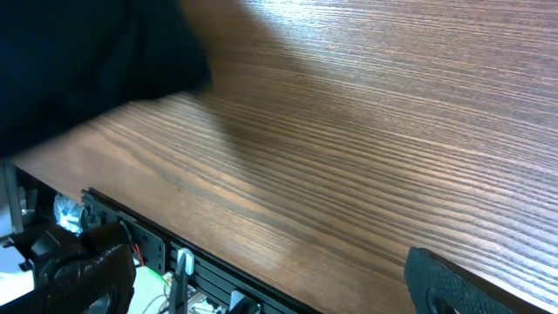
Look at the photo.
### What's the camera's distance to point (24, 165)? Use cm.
69.6 centimeters

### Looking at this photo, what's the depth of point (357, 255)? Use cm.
30.4 centimeters

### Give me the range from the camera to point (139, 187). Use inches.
18.6 inches

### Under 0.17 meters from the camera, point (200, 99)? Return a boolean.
false

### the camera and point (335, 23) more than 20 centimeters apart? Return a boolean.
true

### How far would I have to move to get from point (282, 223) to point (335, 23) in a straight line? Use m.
0.227 meters

